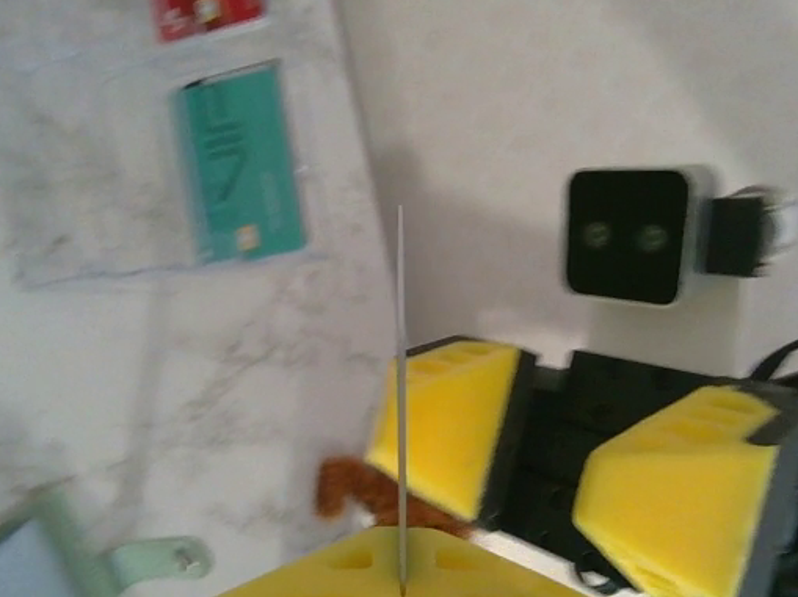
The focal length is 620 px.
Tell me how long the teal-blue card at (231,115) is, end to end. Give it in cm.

8.6 centimetres

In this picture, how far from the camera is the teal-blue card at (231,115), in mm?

287 millimetres

